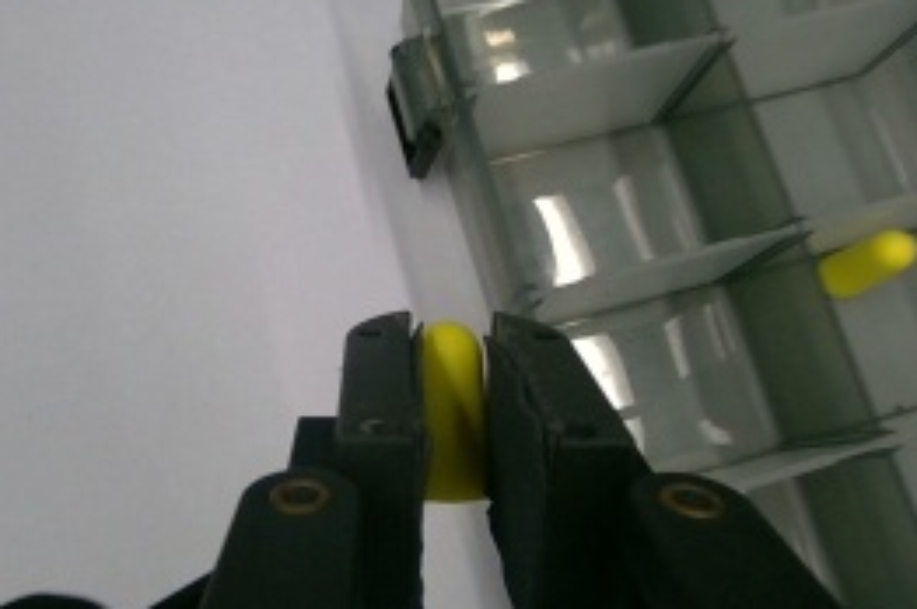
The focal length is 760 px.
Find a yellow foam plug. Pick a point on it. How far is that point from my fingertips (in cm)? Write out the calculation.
Where the fingertips would meet: at (433, 362), depth: about 11.2 cm
Yellow foam plug: at (449, 344), depth: about 9.7 cm
Ahead = object depth - fingertip depth = 9.7 - 11.2 = -1.5 cm
Right of the fingertips: about 0.1 cm
Down from the fingertips: about -0.3 cm
Total distance = sqrt(ahead^2 + right^2 + down^2) = sqrt((-1.5)^2 + 0.1^2 + (-0.3)^2) = 1.5 cm
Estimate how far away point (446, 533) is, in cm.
18.9
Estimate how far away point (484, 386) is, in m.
0.093
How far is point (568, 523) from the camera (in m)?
0.071
